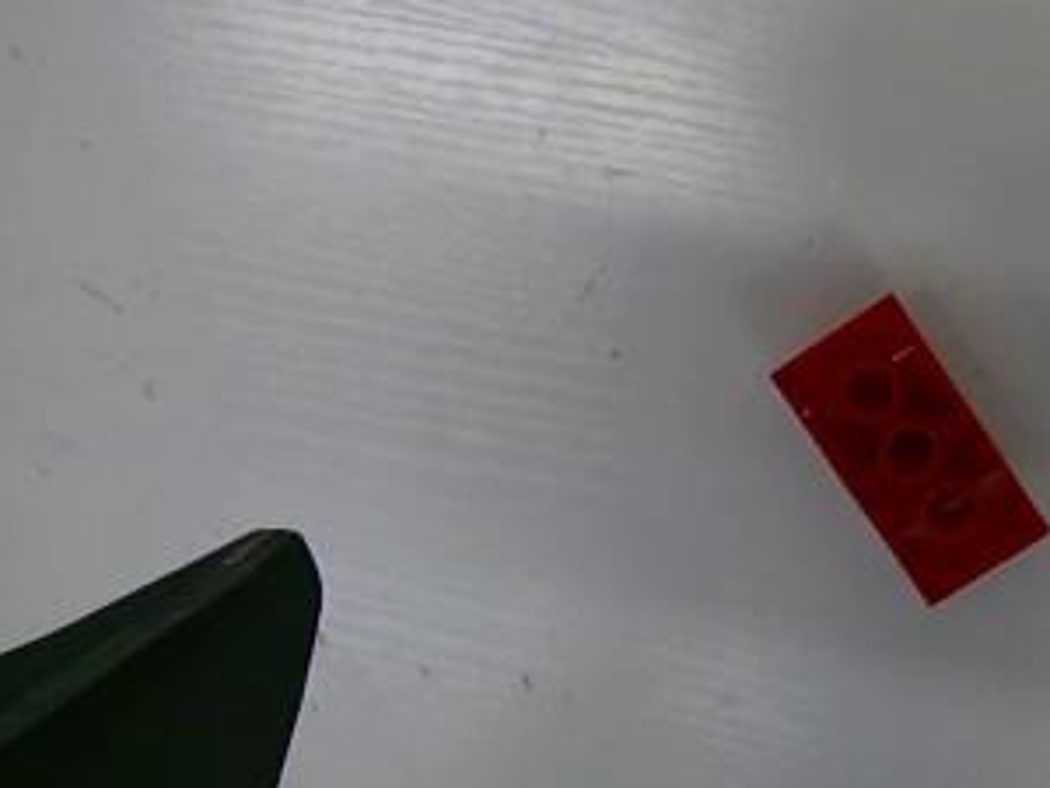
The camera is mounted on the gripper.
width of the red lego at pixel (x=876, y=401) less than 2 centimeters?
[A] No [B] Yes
A
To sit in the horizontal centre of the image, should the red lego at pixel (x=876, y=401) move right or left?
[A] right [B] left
B
